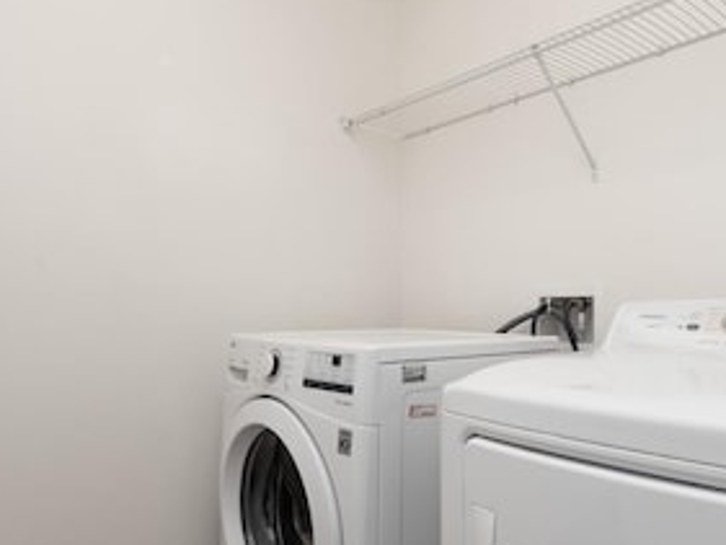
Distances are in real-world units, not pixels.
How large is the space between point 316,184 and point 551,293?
93 cm

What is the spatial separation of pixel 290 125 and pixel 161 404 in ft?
3.39

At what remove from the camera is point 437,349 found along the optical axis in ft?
4.38

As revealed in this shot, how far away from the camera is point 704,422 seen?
0.67 m

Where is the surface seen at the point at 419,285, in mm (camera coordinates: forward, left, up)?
(2343, -240, -53)

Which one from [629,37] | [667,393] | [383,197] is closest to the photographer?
[667,393]

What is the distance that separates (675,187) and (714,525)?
1.12 m

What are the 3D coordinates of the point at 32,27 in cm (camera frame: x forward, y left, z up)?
(168, 87, 65)

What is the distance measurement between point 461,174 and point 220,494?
1350 millimetres

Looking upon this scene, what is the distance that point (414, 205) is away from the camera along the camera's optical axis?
7.89ft

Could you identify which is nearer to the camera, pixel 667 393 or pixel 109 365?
pixel 667 393

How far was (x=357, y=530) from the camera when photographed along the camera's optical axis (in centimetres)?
122

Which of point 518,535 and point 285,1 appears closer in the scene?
point 518,535

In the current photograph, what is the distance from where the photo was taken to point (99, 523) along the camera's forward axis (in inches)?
67.6

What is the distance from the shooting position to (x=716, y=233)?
1.45 m

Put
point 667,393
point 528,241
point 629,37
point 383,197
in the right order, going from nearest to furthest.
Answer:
point 667,393, point 629,37, point 528,241, point 383,197

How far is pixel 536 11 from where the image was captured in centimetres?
194

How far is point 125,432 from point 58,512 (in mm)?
254

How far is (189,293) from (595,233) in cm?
126

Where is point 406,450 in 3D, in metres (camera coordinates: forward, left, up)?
(1.26, -0.10, -0.38)

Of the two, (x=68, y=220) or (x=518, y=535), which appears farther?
(x=68, y=220)

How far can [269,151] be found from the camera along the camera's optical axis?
2100mm

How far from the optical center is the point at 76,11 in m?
1.75
